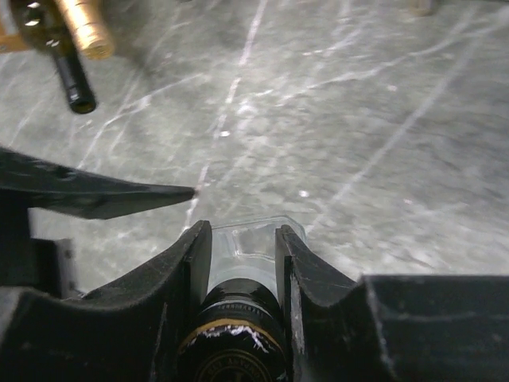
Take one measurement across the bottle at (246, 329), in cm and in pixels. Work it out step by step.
Actual size ≈ 2.6 cm
Endpoints: (190, 329), (282, 329)
Apparent size = 282 - 190 = 92 px
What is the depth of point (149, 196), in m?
0.204
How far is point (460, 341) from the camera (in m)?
0.030
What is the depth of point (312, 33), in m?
0.357
